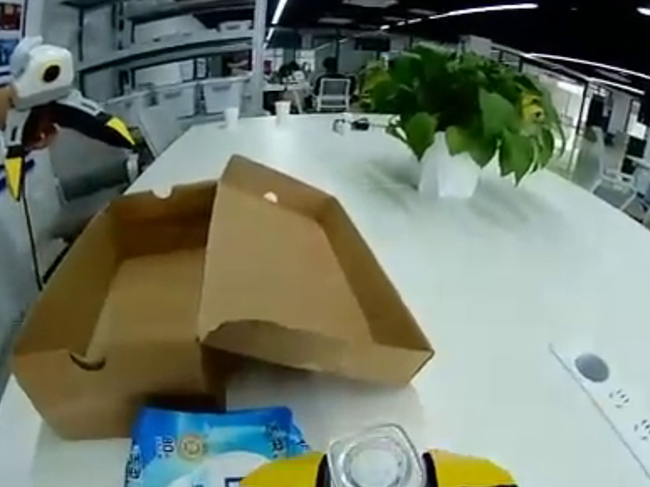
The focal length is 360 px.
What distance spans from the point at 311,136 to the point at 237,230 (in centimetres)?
85.9

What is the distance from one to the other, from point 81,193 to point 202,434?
6.983 feet

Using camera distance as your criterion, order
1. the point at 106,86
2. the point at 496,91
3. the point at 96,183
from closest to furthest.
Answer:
the point at 496,91
the point at 96,183
the point at 106,86

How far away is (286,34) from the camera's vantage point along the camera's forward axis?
603.7cm

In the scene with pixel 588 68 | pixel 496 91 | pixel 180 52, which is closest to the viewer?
pixel 496 91

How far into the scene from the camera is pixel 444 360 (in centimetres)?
28.1

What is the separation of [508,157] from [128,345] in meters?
0.549

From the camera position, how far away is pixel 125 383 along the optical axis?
0.606ft

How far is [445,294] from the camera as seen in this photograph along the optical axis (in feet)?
1.206

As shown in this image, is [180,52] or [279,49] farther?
[279,49]

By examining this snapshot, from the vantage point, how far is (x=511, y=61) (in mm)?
5209

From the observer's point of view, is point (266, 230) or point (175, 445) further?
point (266, 230)

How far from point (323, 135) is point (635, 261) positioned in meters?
0.968

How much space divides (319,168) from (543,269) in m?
0.519

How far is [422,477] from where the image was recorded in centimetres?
8.5

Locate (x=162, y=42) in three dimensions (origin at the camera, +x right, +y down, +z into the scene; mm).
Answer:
(-1044, -1277, 1785)

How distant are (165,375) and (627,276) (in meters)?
0.606

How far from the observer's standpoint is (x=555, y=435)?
0.652 ft

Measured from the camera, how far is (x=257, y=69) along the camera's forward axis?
2.051 m

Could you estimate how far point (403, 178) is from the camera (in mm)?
729

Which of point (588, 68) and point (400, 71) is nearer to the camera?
point (400, 71)

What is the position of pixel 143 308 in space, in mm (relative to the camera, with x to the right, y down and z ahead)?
(-201, 62, 348)

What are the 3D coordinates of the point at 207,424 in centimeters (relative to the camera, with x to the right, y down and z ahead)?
(-7.4, 10.3, 18.3)
